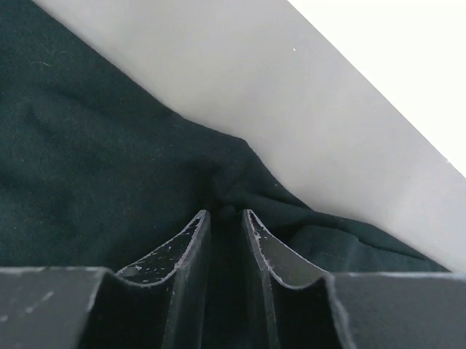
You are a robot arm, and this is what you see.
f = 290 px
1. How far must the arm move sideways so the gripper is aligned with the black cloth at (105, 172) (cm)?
left 5.8
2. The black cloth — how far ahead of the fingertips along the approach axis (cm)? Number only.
1.0
